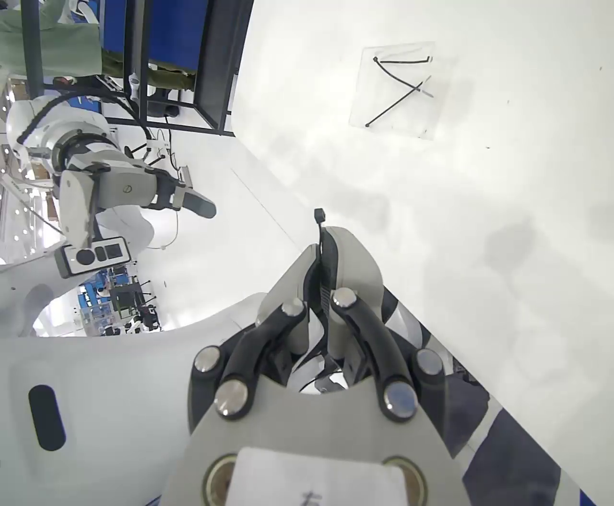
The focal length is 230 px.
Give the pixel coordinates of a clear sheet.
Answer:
(370, 109)

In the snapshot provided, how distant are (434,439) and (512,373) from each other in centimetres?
32.3

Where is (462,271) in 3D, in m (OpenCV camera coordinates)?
(0.187, 0.040, 0.283)

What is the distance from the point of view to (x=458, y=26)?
23.8 cm

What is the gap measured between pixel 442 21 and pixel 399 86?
78 mm

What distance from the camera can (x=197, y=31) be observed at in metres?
1.08

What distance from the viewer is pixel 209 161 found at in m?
2.23

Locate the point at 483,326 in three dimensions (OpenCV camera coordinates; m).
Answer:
(0.211, 0.108, 0.276)

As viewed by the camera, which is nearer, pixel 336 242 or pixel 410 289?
pixel 336 242

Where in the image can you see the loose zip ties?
[403, 97]

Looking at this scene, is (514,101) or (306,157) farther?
(306,157)

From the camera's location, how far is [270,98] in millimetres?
461

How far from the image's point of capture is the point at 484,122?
0.793 feet

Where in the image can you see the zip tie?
[319,215]

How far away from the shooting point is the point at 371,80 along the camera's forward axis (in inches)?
12.45

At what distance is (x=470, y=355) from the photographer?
0.29 metres

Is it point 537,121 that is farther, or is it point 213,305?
point 213,305

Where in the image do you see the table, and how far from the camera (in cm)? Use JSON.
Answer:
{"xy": [527, 166], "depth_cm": 22.5}

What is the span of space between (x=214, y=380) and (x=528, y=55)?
35.6cm

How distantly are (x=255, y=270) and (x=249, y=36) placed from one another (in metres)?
1.56

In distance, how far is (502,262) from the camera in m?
0.25
